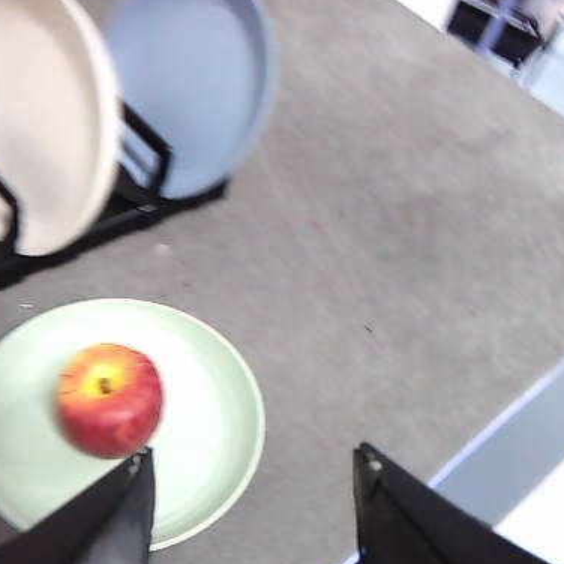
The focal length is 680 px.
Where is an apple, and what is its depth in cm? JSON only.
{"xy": [110, 386], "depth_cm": 43.1}
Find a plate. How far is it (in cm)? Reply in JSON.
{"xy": [26, 468], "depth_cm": 44.9}
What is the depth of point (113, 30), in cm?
61.0
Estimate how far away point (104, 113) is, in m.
0.457
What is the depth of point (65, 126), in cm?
51.6
